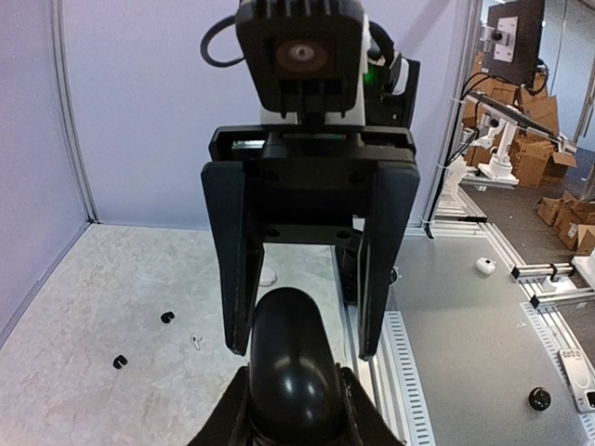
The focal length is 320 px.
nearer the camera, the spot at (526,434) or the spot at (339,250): the spot at (526,434)
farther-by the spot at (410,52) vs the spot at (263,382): 56.1 centimeters
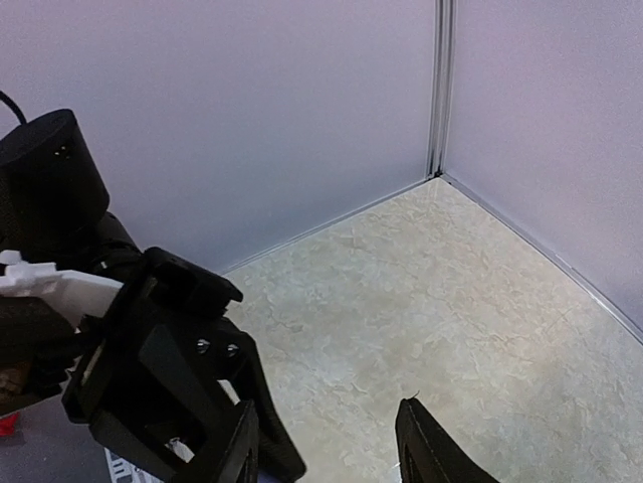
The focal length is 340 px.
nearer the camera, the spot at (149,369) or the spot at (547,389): the spot at (149,369)
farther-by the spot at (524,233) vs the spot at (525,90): 12.2 centimeters
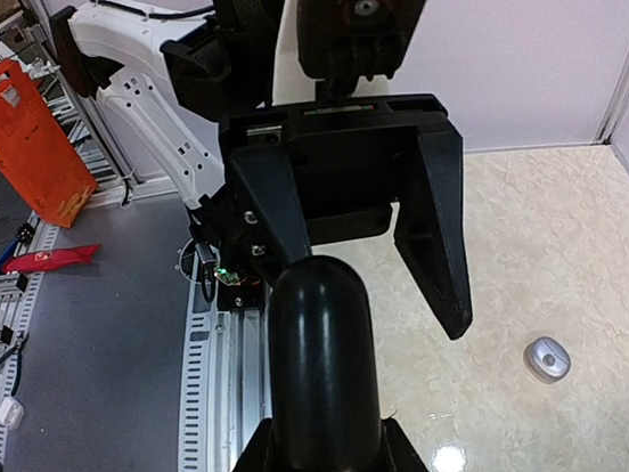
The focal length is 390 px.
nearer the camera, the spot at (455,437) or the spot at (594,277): the spot at (455,437)
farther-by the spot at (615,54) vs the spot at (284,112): 37.1 centimeters
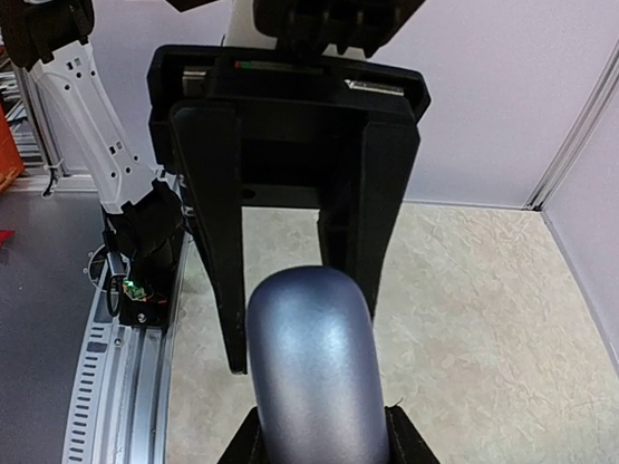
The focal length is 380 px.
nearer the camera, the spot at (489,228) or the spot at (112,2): the spot at (112,2)
